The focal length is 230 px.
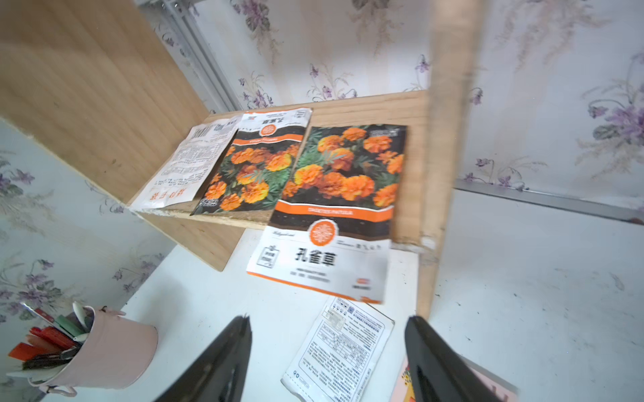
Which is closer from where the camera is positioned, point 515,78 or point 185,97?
point 515,78

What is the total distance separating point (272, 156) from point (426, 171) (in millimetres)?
195

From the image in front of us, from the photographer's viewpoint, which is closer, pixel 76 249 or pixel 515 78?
pixel 515 78

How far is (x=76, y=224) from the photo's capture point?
0.447m

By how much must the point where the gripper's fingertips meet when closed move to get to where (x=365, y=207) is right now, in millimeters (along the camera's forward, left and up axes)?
(96, -34, 44)

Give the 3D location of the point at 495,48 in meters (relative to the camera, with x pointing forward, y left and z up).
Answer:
(0.302, -0.229, 0.189)

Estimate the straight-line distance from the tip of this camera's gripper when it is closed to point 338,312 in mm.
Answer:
284

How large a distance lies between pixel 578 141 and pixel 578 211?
10.1 cm

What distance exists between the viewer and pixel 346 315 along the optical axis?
0.348m

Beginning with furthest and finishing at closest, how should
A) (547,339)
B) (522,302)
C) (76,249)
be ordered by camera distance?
1. (76,249)
2. (522,302)
3. (547,339)

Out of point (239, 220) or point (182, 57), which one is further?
point (182, 57)

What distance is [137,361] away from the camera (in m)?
0.369

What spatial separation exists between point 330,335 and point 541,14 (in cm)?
46.7

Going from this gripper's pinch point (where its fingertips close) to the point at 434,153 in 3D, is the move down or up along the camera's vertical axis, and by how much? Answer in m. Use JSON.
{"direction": "up", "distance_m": 0.070}

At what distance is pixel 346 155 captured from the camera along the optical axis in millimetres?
234

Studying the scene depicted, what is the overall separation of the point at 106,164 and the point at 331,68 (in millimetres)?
385

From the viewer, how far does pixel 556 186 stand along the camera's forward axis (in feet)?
1.264

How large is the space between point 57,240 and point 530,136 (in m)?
0.851

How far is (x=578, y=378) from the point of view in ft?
0.810

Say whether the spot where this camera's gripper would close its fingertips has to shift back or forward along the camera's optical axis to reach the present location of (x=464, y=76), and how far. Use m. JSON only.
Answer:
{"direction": "back", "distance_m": 0.020}

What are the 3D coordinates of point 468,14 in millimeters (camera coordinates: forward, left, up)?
(64, -41, 49)

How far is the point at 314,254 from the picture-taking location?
0.585ft

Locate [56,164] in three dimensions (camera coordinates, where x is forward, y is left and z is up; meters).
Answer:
(0.410, 0.487, 0.059)

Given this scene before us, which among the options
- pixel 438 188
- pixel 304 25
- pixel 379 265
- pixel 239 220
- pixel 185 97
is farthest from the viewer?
pixel 304 25

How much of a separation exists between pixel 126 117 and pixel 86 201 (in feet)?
0.938

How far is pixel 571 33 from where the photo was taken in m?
0.262

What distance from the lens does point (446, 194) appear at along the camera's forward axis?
11.8cm
